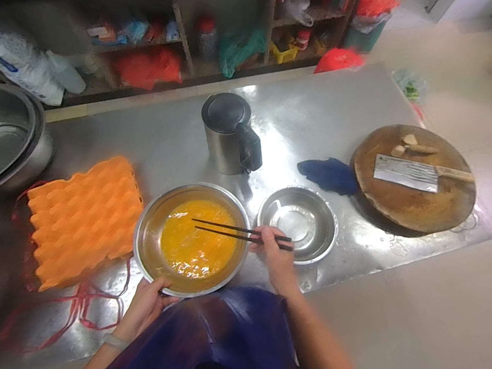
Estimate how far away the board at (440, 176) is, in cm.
73.7
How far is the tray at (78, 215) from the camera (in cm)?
63.7
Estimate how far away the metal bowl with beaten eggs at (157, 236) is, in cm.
57.9
